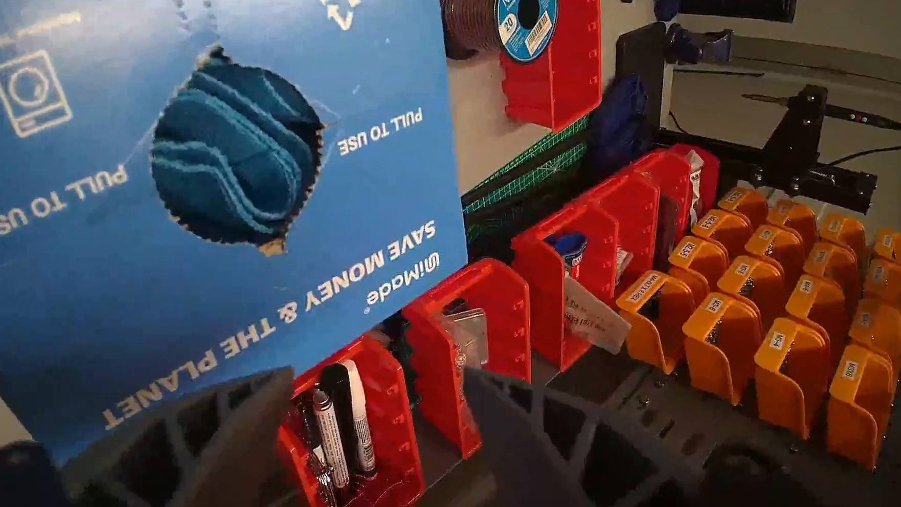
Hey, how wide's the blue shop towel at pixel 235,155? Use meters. About 0.053 m.
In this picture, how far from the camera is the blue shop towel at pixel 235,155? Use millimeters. About 150 mm.
